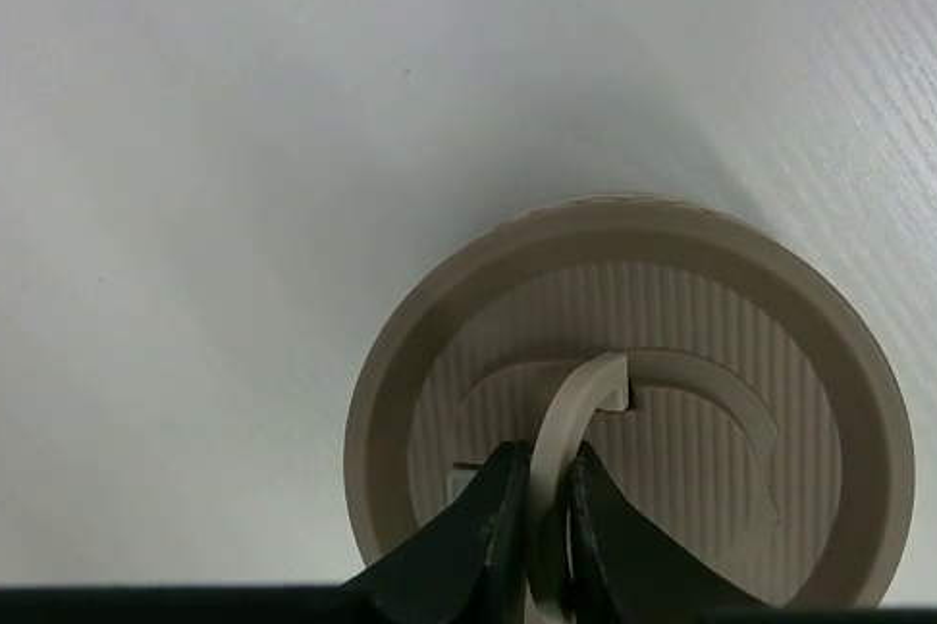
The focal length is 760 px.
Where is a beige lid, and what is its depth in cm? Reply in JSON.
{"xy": [781, 482], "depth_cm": 15.3}
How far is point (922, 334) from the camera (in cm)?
19.9
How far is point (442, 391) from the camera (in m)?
0.16
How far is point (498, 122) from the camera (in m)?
0.20
